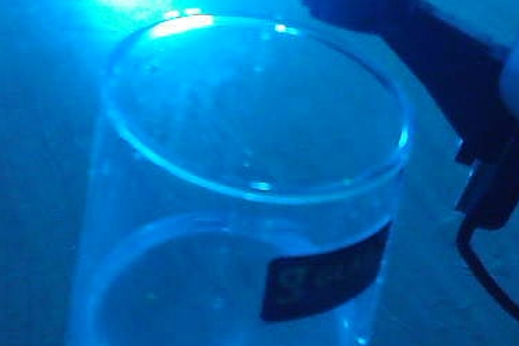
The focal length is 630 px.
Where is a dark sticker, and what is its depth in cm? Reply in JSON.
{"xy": [307, 285], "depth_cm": 11.0}
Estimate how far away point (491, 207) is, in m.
0.185
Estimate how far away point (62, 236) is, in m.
0.368
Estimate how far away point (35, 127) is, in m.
0.428
